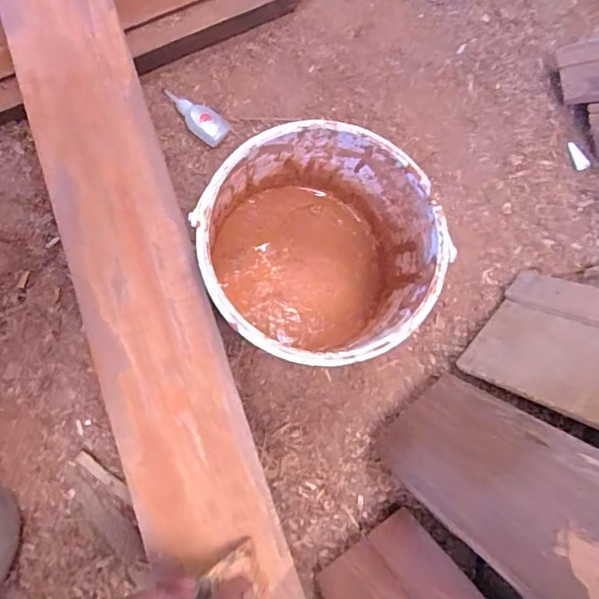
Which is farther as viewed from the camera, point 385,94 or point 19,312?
point 385,94

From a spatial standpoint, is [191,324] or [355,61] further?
[355,61]

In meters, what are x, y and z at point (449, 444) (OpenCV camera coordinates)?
(0.123, 0.118, 0.468)

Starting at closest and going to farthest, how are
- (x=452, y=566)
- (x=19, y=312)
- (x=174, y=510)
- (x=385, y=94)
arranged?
(x=174, y=510) < (x=452, y=566) < (x=19, y=312) < (x=385, y=94)

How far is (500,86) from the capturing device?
601mm

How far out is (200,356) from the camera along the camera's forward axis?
1.363 feet

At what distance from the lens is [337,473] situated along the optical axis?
1.747 ft

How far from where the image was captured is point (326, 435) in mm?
535

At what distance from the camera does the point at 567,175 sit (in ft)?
1.990

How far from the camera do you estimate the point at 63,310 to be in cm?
49.9

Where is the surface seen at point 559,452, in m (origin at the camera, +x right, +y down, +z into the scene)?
(0.182, 0.104, 0.401)

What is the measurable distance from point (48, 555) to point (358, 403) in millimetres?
327

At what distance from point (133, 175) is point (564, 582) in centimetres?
41.5

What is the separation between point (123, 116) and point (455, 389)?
15.70 inches

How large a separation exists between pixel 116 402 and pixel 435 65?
0.519 m

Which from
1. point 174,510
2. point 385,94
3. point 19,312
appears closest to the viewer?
point 174,510

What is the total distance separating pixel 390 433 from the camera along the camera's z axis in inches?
20.29

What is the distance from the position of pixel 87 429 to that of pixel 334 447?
0.810 ft

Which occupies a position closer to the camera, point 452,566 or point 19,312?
point 452,566

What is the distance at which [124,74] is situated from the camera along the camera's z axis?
1.361 feet

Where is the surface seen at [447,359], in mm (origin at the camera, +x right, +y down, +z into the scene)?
(149, 57, 557)

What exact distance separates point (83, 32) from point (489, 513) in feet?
1.709

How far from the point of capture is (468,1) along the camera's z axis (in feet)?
2.007
